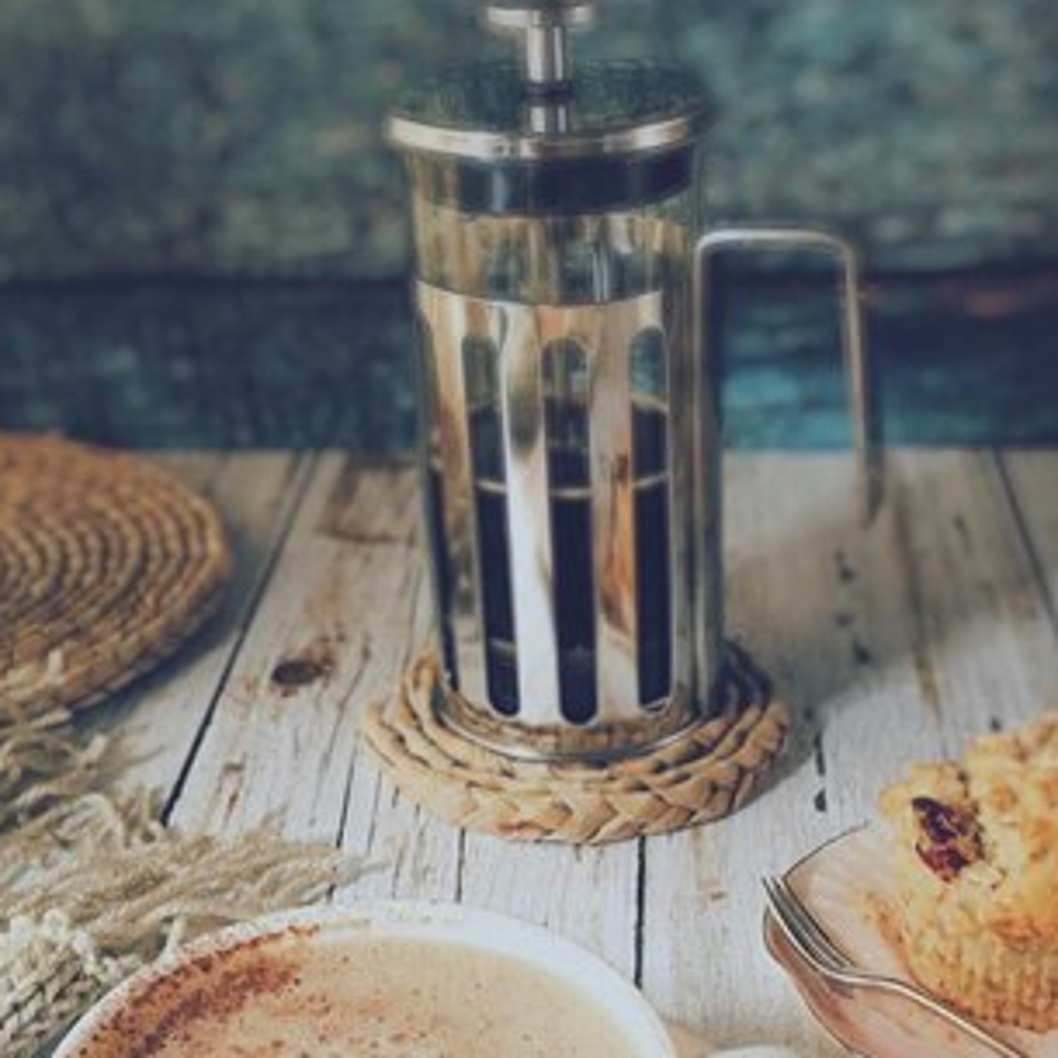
Q1. Straight-line distance, the french press seen at column 577, row 390 to pixel column 244, row 64?
[A] 157cm
[B] 74cm
[C] 35cm
A1. [C]

Q2. How far does pixel column 234, row 719 sit from the woven placemat seen at column 577, row 782?
[A] 3cm
[B] 5cm
[C] 11cm
[D] 1cm
A2. [C]

Q3. What's the camera's distance to the french press seen at column 577, row 390?
[A] 35cm
[B] 16cm
[C] 76cm
A3. [C]

